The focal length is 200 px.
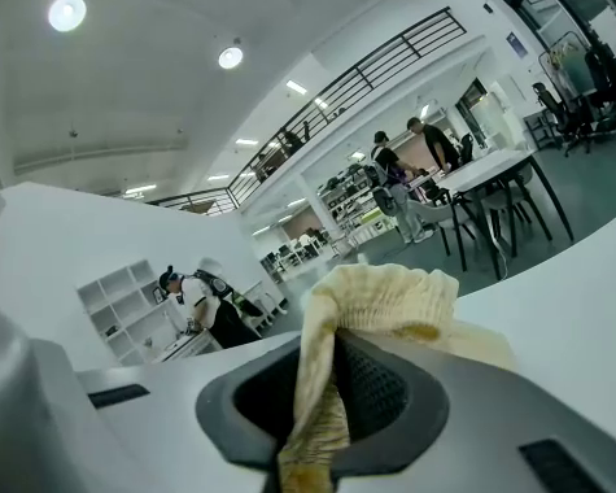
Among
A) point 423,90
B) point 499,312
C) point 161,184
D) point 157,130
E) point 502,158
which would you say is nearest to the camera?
point 499,312

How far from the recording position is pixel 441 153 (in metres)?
2.175

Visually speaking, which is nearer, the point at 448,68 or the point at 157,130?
the point at 448,68

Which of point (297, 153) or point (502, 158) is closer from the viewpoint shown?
point (502, 158)

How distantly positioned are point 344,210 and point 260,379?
5103 millimetres

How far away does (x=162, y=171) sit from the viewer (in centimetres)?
658.0

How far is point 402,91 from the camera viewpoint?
3131mm

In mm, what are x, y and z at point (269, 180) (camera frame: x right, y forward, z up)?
(-1115, 5322, 1828)

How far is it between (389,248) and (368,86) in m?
3.716

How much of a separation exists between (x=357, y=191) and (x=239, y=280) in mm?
3416

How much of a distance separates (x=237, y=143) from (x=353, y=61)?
5587 mm

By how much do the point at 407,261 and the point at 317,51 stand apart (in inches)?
218.27

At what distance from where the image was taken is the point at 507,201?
39.53 inches

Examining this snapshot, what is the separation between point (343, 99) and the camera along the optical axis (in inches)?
160.15

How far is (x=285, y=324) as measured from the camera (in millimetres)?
3063

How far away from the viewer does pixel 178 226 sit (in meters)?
3.054

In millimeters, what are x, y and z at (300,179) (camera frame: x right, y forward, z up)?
(-221, 4944, 1738)

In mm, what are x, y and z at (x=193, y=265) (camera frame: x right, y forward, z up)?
(-1846, 2994, -320)

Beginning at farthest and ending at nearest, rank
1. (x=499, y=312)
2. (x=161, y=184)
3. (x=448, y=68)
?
(x=161, y=184) → (x=448, y=68) → (x=499, y=312)

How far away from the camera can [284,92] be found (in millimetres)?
5694

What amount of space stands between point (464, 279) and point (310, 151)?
4.349 m

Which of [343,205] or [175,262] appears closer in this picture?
[175,262]

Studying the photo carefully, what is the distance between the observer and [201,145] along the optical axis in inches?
246.07
